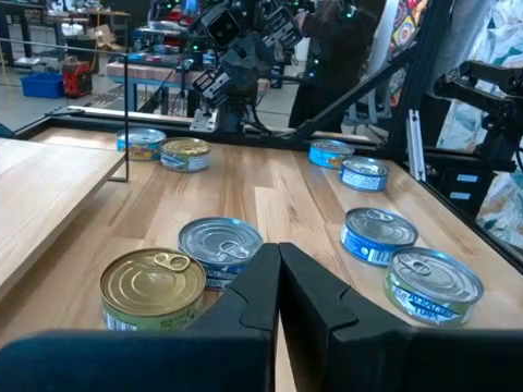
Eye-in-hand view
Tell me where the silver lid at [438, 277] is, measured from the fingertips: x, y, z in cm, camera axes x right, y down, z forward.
[17.5, 5.7, 23.3]
